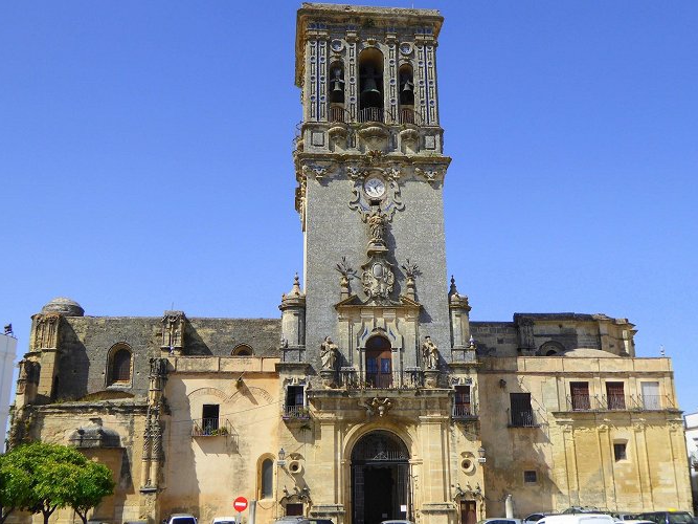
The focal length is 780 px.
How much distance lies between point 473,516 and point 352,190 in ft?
55.5

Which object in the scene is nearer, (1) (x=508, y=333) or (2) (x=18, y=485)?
(2) (x=18, y=485)

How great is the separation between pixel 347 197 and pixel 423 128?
5.62m

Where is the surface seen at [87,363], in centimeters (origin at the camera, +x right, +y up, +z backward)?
(-1462, -564, -4331)

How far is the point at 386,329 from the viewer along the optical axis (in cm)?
3792

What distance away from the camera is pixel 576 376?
129 ft

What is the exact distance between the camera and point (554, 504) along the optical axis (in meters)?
37.2

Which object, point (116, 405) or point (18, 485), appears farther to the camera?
point (116, 405)

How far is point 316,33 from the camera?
42.1 m

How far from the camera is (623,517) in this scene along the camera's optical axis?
32429 millimetres

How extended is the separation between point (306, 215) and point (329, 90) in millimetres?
6927

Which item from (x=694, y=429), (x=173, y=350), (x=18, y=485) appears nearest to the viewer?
(x=18, y=485)

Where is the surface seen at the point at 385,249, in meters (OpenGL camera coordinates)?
(1.83, 0.60, -38.70)

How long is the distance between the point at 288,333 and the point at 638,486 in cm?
1849

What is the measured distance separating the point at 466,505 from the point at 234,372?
12673 mm

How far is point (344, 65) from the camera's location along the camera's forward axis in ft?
137

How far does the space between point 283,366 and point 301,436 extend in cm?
339

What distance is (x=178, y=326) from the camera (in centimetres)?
4336

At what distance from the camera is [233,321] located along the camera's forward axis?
44750 mm

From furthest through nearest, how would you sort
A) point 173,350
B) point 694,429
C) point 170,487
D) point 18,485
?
point 694,429 → point 173,350 → point 170,487 → point 18,485

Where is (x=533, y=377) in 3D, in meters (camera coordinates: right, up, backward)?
(9.26, -5.81, -39.04)

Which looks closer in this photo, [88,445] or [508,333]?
[88,445]

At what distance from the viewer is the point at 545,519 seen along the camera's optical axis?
25.6 metres
